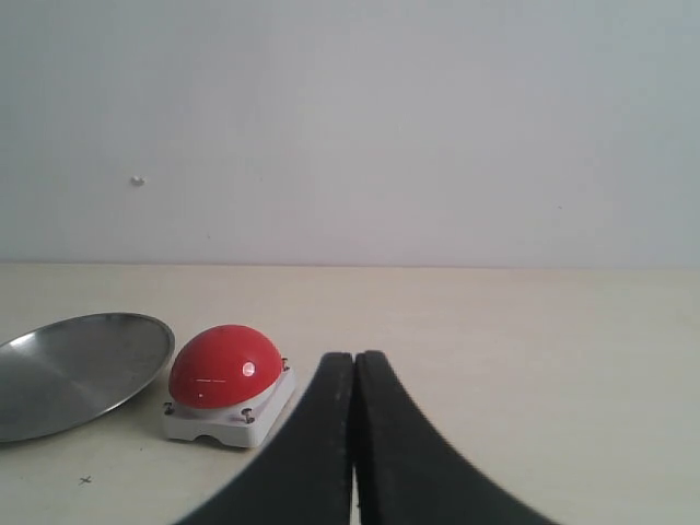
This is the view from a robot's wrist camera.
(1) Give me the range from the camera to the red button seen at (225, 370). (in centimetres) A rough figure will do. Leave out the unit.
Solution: 42
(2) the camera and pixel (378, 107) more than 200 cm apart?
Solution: Nope
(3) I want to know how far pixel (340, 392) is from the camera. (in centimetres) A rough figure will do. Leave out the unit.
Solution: 10
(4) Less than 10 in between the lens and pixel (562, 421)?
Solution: Nope
